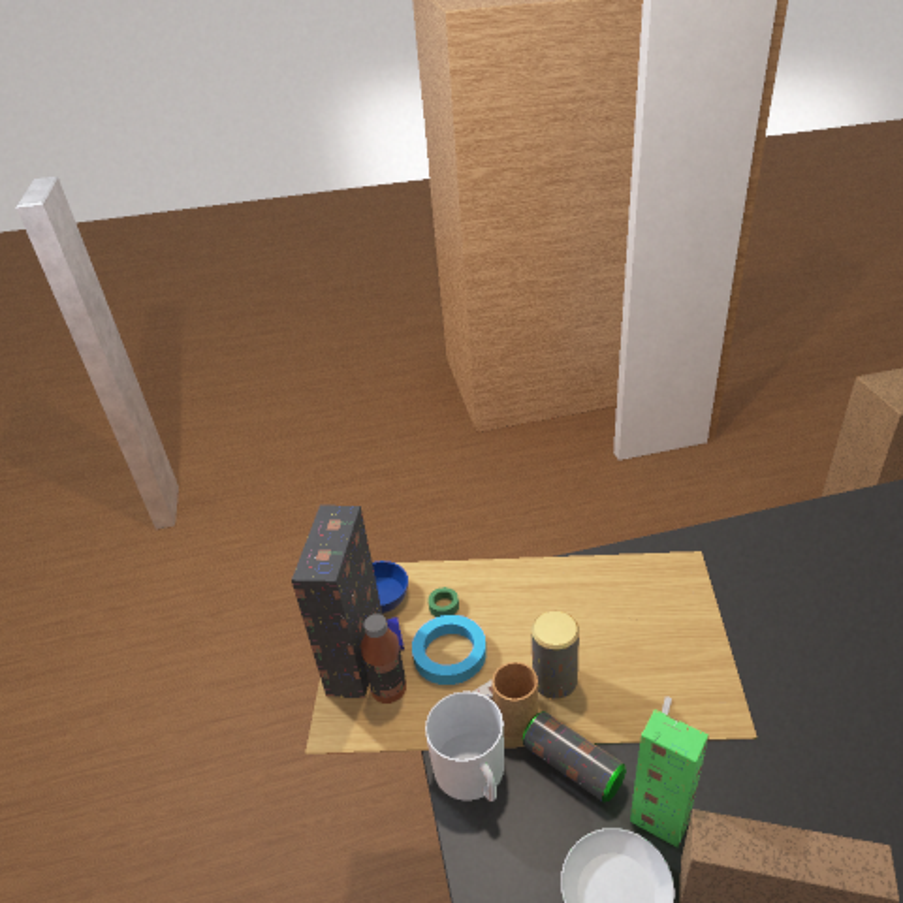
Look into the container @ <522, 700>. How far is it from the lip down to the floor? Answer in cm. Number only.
9

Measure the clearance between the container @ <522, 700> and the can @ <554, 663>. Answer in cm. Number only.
2

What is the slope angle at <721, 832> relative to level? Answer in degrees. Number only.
0

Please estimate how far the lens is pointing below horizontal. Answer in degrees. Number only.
38

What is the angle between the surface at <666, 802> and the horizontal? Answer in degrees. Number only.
90

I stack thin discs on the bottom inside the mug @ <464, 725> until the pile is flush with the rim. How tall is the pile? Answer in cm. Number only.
9

